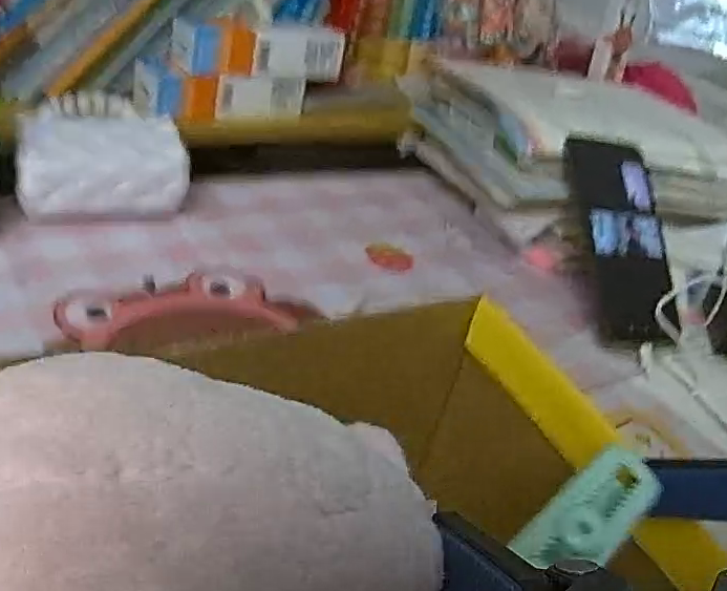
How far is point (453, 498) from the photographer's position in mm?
350

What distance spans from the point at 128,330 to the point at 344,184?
0.967ft

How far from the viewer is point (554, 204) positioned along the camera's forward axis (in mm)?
599

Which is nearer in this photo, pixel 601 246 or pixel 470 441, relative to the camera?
pixel 470 441

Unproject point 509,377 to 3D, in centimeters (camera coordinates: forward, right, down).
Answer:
(31.1, 5.9, 3.2)

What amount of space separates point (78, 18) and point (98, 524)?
0.589 meters

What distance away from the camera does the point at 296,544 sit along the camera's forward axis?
0.341 ft

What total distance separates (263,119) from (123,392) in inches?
23.00

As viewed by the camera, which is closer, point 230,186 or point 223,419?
point 223,419

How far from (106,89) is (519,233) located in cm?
35.9

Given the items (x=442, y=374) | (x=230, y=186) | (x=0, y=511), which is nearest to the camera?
(x=0, y=511)

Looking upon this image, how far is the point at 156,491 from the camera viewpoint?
0.318 feet

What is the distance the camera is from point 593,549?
19.6 cm

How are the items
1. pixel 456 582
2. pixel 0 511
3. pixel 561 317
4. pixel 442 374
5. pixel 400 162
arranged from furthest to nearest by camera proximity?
pixel 400 162
pixel 561 317
pixel 442 374
pixel 456 582
pixel 0 511

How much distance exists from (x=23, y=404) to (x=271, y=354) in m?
0.181

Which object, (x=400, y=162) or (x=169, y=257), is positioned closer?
(x=169, y=257)

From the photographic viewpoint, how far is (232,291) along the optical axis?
1.645ft

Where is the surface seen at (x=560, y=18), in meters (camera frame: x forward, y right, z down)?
(0.825, 0.230, -0.306)

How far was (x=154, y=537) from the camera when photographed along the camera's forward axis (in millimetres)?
95

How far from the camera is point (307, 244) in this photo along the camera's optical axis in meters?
0.576

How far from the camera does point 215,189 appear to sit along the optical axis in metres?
0.619

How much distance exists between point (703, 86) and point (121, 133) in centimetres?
102.9

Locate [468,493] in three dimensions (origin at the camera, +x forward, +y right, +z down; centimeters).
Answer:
(34.0, 4.8, 8.7)
